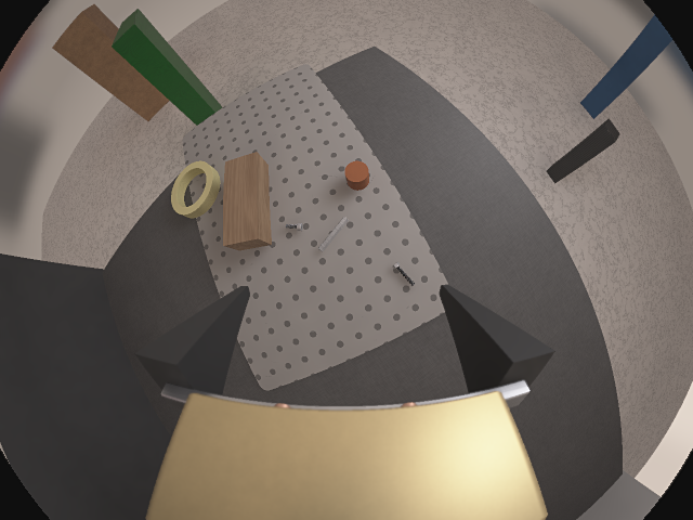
the cap at (357, 176) range from camera: 32 centimeters
the bolt at (406, 276) camera distance: 32 centimeters
distance from the block at (246, 203) to the cap at (357, 176): 16 centimeters
camera-to-block at (246, 203) distance: 32 centimeters
